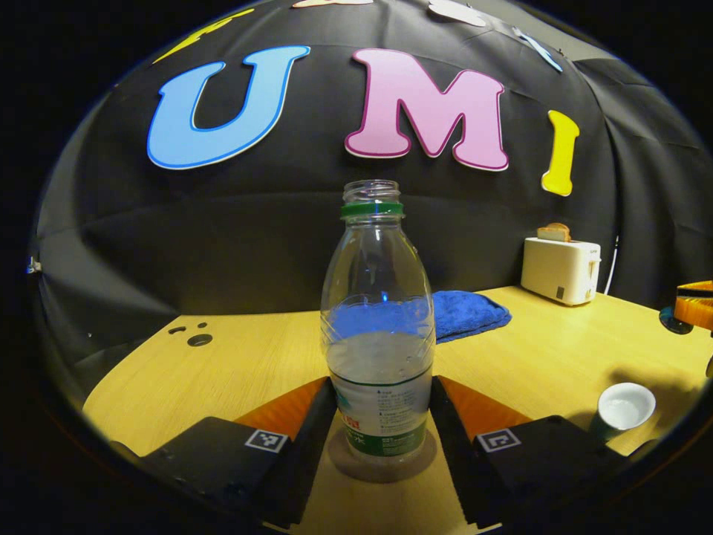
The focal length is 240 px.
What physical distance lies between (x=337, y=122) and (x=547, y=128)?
21.61 inches

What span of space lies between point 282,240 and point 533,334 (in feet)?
1.535

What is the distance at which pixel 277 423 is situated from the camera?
3.21 inches

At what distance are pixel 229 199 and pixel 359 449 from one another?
1.360 ft

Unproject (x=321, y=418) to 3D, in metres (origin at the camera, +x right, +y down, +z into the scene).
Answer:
(-0.020, 0.086, 0.097)

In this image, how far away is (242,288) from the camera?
0.423 metres

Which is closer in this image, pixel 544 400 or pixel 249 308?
pixel 544 400

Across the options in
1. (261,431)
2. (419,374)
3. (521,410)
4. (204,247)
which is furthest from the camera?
(204,247)

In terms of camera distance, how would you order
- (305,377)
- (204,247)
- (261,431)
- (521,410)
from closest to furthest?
(261,431)
(521,410)
(305,377)
(204,247)

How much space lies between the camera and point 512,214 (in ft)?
1.471

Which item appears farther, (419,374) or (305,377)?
(305,377)

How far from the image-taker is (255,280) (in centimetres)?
41.9

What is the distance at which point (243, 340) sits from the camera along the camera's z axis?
0.358 metres

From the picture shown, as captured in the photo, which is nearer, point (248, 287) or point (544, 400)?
point (544, 400)

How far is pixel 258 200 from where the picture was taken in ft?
1.175

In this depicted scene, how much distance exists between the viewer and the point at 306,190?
1.198 ft

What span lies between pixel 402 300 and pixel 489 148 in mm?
467

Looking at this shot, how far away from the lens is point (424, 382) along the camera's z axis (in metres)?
0.103

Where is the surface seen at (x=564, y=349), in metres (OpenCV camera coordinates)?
(0.308, 0.142, 0.234)

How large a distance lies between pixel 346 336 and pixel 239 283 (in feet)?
1.274

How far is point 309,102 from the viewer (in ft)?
0.983

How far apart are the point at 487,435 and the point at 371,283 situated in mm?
87

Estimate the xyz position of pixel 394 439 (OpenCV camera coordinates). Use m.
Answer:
(0.018, 0.112, 0.101)
